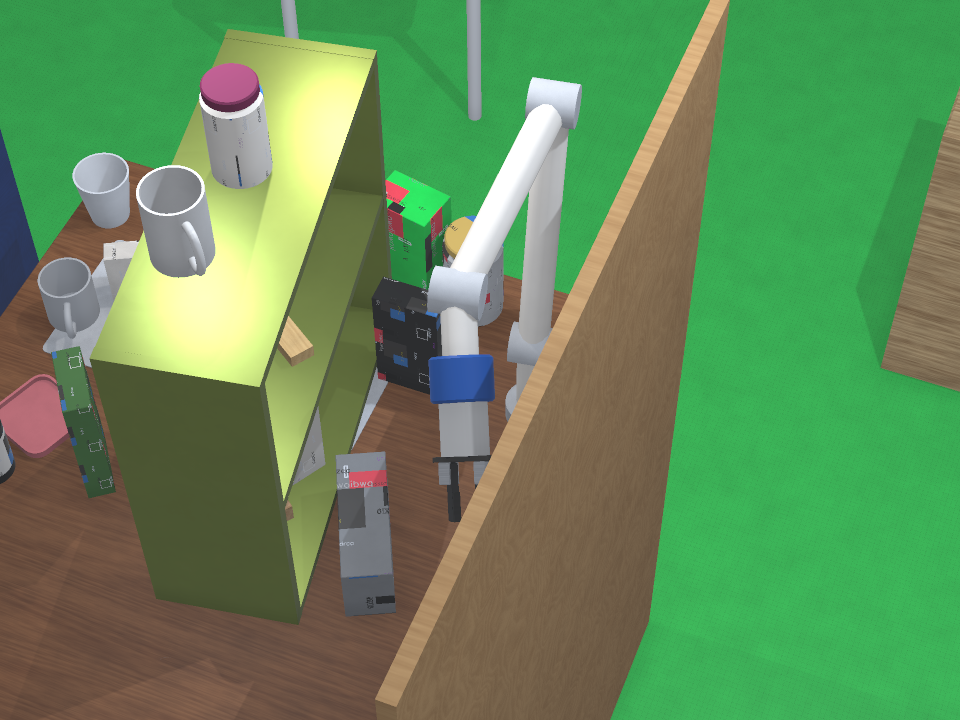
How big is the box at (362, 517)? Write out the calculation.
True span ≈ 20.3 cm
Opposite edges: (359, 453), (369, 614)
Span in pixels = √((369 − 359)² + (614 − 453)²) = 161 px
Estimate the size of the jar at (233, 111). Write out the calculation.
True span ≈ 14.2 cm
Opposite edges: (225, 64), (246, 187)
Span in pixels = √((246 − 225)² + (187 − 64)²) = 125 px
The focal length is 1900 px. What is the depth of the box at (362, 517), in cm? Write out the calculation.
Distance from the camera = focal length × true span ÷ span in pixels = 1900 × 20.3 ÷ 161 = 239.6 cm
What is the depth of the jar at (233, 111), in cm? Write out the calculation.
Distance from the camera = focal length × true span ÷ span in pixels = 1900 × 14.2 ÷ 125 = 215.8 cm
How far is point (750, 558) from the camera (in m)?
3.384
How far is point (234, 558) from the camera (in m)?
2.259
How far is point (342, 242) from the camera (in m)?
2.401
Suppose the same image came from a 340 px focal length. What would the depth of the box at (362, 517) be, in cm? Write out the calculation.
Distance from the camera = focal length × true span ÷ span in pixels = 340 × 20.3 ÷ 161 = 42.9 cm
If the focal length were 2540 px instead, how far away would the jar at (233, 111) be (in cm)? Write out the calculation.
Distance from the camera = focal length × true span ÷ span in pixels = 2540 × 14.2 ÷ 125 = 288.5 cm
